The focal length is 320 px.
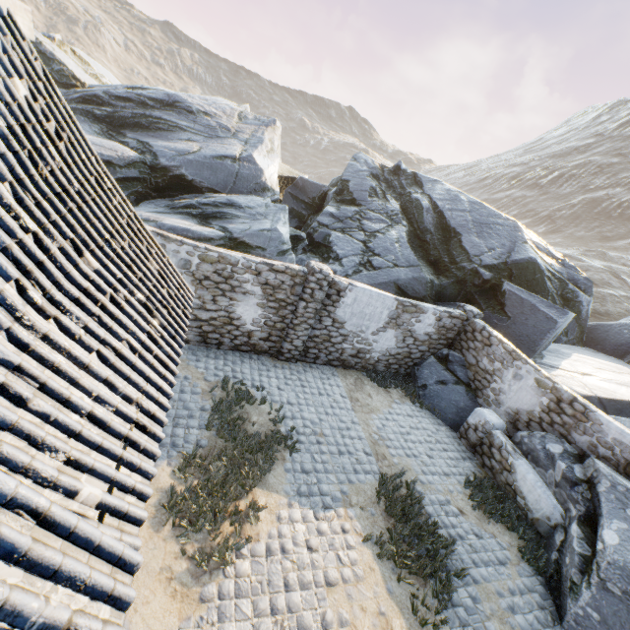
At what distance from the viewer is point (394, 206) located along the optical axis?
15836mm

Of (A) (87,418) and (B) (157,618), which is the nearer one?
(A) (87,418)

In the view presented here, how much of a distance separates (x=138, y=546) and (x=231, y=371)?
21.7 feet

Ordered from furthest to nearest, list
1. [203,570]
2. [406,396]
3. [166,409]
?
[406,396] > [203,570] > [166,409]

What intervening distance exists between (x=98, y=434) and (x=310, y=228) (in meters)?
13.5

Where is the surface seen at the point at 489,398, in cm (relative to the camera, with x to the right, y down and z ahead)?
(554, 264, 999)

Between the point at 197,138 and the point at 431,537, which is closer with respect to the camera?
the point at 431,537

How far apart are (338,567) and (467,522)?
3557 millimetres

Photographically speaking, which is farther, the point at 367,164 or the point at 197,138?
the point at 367,164

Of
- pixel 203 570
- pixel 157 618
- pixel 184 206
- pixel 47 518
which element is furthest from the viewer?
pixel 184 206

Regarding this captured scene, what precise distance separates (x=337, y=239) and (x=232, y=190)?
6.04m

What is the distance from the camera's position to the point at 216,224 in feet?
40.5

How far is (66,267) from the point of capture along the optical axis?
2893 mm

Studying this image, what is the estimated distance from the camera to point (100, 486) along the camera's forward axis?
2.24m

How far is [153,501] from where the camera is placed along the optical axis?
17.2 ft

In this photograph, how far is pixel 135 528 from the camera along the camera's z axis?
2314 mm

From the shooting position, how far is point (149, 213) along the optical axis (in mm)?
12484

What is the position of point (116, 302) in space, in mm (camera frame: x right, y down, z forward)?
(-2110, -131, 3352)

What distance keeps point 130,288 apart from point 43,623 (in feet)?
9.77

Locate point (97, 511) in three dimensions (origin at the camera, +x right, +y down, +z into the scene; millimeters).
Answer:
(-1467, 1327, 2129)

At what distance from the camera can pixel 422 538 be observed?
6289mm

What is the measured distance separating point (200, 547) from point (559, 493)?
793 cm

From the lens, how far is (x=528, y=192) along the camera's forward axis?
73.8m
